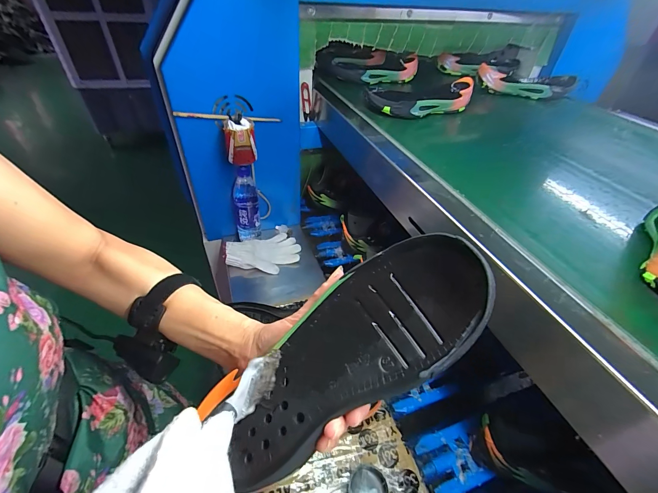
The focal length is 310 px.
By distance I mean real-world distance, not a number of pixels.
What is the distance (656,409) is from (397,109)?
0.56 meters

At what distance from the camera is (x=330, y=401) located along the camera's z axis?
0.758 ft

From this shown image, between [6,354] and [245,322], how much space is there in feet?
0.55

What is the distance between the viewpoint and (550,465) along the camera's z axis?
1.556 feet

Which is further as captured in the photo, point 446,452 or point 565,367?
point 565,367

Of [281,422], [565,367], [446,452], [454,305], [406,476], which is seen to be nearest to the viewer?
[454,305]

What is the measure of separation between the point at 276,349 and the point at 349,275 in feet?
0.29

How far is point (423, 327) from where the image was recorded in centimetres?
22.6

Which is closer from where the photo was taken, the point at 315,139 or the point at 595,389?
the point at 595,389

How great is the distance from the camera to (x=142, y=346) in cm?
33.0

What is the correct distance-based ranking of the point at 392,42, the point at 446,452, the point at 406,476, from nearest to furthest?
the point at 406,476, the point at 446,452, the point at 392,42

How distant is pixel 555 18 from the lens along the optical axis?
81.5 centimetres

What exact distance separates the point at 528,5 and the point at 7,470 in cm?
120.7

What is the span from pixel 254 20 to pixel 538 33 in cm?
74.2

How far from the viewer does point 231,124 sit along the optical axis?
653 mm

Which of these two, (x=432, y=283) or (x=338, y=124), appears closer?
(x=432, y=283)

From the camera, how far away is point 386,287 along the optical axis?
0.25 m

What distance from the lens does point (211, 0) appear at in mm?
680

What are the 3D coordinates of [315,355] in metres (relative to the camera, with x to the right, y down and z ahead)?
(-0.012, 0.091, 0.256)

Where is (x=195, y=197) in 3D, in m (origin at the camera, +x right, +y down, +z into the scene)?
(-0.362, -0.133, 0.834)

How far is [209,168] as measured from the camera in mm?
767

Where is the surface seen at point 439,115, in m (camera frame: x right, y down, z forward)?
(0.240, -0.283, 0.670)

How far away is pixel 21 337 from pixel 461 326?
27.7 centimetres
